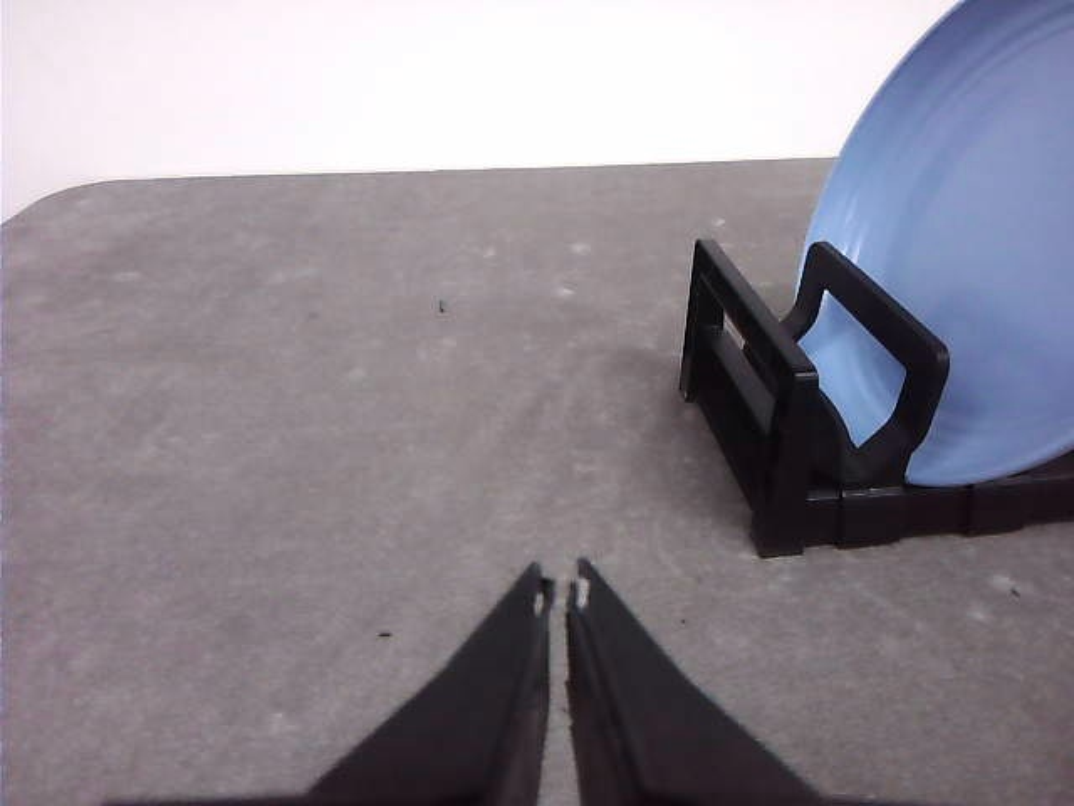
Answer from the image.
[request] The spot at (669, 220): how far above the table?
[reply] roughly 0 cm
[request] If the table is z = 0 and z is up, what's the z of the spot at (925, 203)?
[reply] roughly 9 cm
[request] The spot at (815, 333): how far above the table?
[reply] roughly 4 cm
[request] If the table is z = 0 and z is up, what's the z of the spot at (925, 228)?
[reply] roughly 8 cm
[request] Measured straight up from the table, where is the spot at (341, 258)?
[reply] roughly 0 cm
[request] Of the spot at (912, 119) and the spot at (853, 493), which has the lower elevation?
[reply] the spot at (853, 493)
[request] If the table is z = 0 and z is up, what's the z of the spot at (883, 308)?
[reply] roughly 8 cm
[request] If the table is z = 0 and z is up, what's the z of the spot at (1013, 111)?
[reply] roughly 13 cm
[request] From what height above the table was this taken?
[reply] roughly 20 cm
